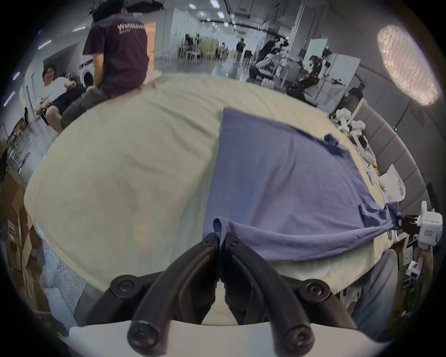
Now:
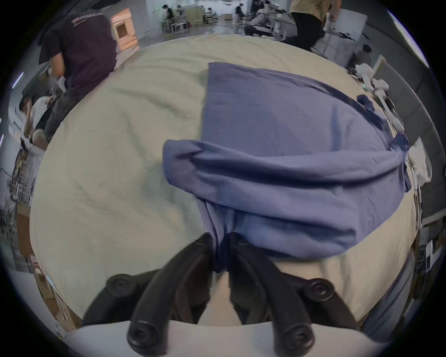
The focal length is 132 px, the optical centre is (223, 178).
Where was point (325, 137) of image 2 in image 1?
[293, 159]
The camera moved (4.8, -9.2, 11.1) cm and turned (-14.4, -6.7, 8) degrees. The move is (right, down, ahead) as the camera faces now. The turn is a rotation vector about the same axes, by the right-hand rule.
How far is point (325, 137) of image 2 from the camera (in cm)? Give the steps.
Match in image 1: (293, 159)
Lens distortion: too large to triangulate
Depth ≈ 16.4 cm
